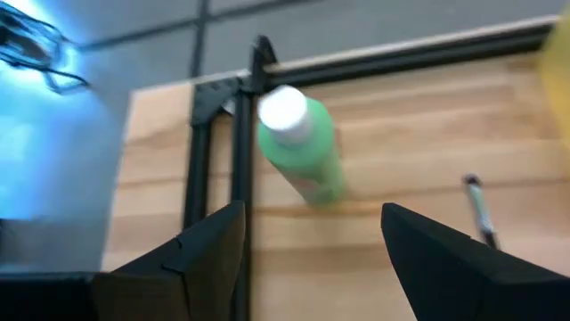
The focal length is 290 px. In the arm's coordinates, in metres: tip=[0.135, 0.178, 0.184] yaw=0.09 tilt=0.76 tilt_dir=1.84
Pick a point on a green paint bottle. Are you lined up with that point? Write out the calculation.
Green paint bottle: pixel (303, 147)
Where the gripper would land if it went straight down: (332, 255)
Gap right in the picture ≈ -0.008 m
Gap up in the picture ≈ 0.051 m
Picture right, in the arm's axes = (cos(yaw), sin(yaw)) = (cos(0.09), sin(0.09)) = (0.996, 0.090)
Picture up, in the arm's axes = (-sin(yaw), cos(yaw)) = (-0.090, 0.996)
Move = gap right · picture right + gap up · picture up = -0.008 · (0.996, 0.090) + 0.051 · (-0.090, 0.996) = (-0.013, 0.050) m
Goal = tip + move = (0.135, 0.178) + (-0.013, 0.050) = (0.122, 0.228) m
Distance to move = √((-0.013)² + 0.050²) = 0.052 m
Lined up (within 0.02 m)? 0.052 ≥ 0.02, so no
